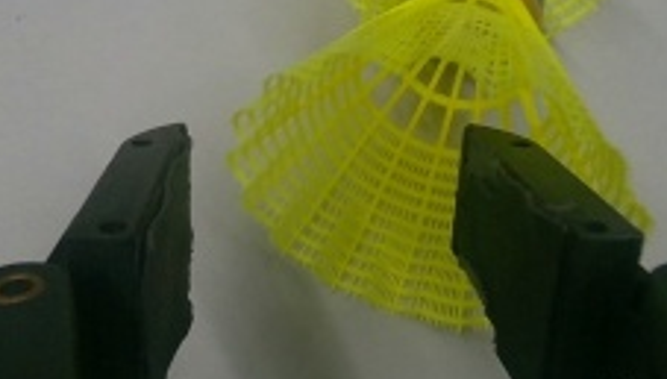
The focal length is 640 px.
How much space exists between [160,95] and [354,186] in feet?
0.163

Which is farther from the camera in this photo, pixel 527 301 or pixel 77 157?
pixel 77 157

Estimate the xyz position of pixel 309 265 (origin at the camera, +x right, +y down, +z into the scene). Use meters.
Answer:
(-0.005, 0.015, 0.132)

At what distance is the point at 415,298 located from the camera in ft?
0.430

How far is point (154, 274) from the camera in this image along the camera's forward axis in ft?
0.243

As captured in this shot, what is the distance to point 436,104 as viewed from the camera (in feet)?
0.428

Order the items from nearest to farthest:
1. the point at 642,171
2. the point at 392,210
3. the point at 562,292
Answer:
1. the point at 562,292
2. the point at 392,210
3. the point at 642,171

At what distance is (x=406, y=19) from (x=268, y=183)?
4.4 centimetres

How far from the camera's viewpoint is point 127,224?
0.070 meters

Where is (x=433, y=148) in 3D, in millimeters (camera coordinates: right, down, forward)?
(19, -8, 127)

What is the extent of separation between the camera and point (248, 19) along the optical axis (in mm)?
153

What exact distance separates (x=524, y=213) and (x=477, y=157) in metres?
0.016

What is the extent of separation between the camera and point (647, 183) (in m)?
0.147

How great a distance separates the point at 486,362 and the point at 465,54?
0.060 meters

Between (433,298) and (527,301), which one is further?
(433,298)

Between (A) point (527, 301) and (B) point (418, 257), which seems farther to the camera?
(B) point (418, 257)

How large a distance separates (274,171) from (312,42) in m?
0.036

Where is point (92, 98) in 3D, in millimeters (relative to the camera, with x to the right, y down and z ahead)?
(-55, -21, 140)

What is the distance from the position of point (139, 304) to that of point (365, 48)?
7.9cm

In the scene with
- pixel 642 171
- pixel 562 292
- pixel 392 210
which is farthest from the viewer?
pixel 642 171

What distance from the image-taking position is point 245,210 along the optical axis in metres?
0.135

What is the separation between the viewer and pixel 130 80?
0.143 meters

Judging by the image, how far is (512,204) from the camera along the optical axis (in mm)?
82
